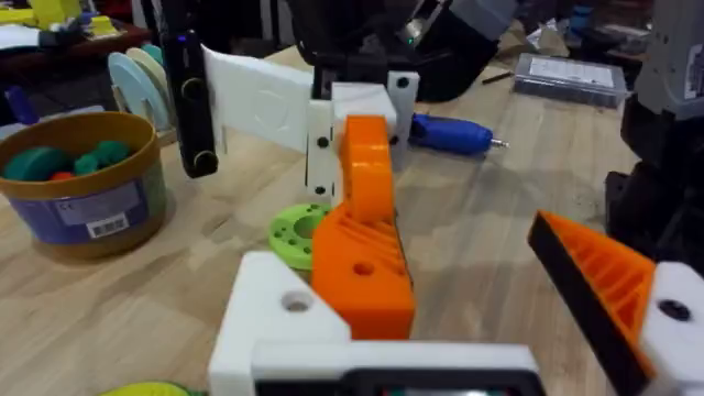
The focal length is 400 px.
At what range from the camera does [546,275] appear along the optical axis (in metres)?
0.392

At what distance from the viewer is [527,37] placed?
1.100 meters

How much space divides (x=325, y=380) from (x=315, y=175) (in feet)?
0.626

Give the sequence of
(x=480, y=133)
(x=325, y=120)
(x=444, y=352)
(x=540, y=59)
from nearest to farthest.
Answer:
(x=444, y=352), (x=325, y=120), (x=480, y=133), (x=540, y=59)

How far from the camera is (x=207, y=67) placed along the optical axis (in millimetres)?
300

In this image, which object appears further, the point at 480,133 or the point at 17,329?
the point at 480,133

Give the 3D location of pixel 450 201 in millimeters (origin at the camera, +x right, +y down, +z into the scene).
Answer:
(124, 0, 489)

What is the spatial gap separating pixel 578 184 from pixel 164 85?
0.574 metres

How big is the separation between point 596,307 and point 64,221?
39.8 centimetres

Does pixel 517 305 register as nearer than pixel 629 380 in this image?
No

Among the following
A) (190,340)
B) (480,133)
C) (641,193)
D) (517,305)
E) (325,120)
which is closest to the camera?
(325,120)

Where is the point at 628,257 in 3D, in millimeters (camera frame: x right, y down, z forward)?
(95, 19, 136)

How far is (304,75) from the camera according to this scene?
282mm

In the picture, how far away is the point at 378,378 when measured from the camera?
9.8 cm

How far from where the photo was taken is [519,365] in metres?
0.102

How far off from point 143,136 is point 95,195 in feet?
0.359

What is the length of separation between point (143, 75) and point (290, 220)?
309 millimetres

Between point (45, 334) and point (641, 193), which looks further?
point (641, 193)

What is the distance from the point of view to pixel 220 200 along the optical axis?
47.9 cm

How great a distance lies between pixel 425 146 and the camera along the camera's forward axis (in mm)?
599

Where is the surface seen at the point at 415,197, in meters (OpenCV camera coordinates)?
(0.082, -0.006, 0.494)

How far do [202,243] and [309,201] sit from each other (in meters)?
0.131

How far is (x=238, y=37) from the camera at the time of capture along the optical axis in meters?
2.614
